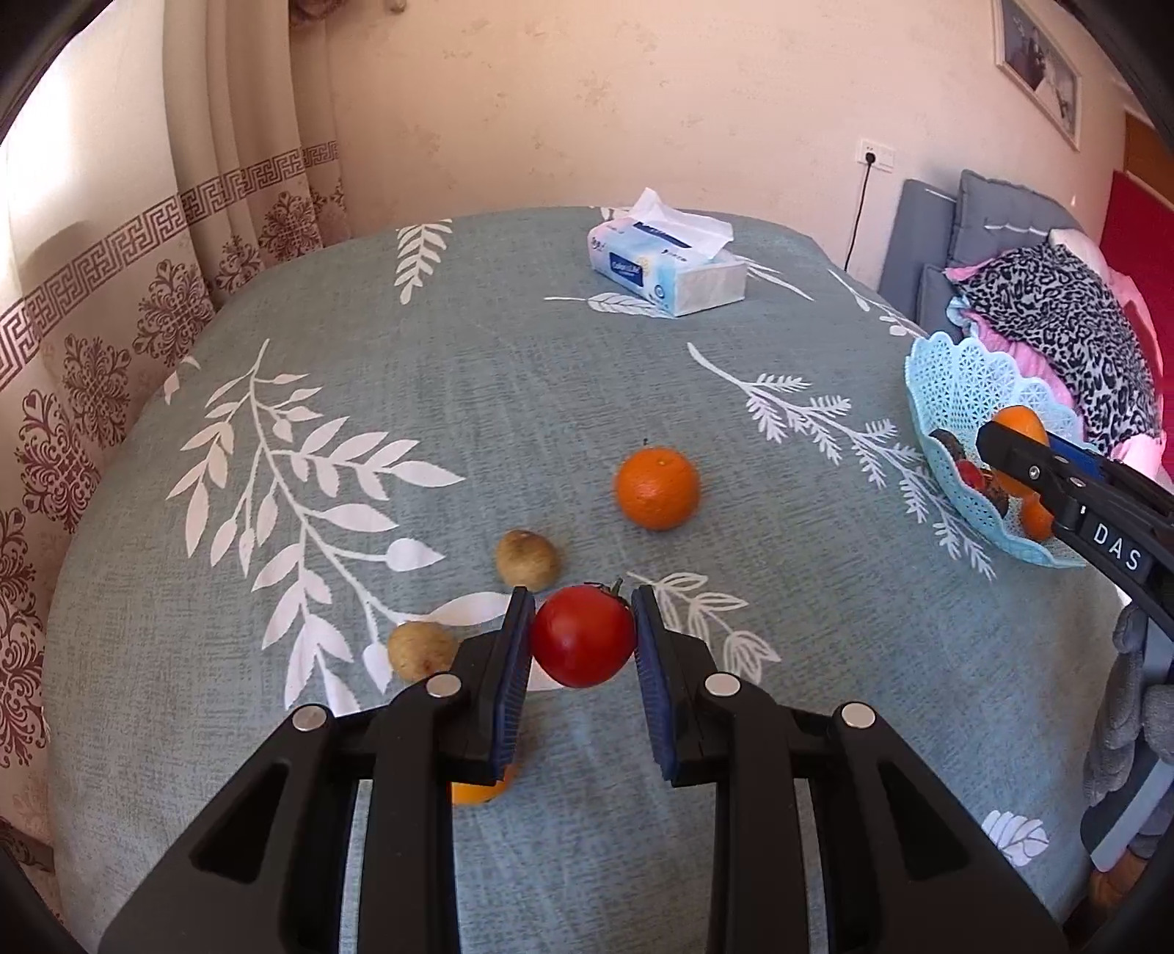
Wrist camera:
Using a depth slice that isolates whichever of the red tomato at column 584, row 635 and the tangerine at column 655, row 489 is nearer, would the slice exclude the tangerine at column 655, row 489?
Yes
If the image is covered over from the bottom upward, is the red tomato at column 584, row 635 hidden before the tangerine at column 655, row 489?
Yes
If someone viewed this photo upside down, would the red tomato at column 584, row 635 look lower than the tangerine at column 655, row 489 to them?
No
